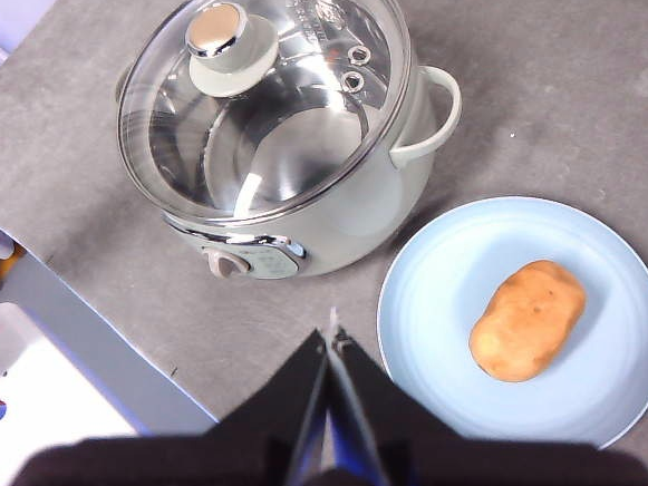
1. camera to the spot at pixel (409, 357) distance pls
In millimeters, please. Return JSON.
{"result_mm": 402}
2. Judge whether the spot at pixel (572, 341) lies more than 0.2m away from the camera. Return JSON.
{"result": true}
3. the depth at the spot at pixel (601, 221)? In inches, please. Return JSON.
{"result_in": 15.8}
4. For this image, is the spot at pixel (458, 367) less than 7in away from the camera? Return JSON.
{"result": false}
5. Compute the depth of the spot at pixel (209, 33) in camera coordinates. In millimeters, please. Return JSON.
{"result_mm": 343}
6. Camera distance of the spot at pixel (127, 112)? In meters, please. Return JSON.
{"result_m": 0.416}
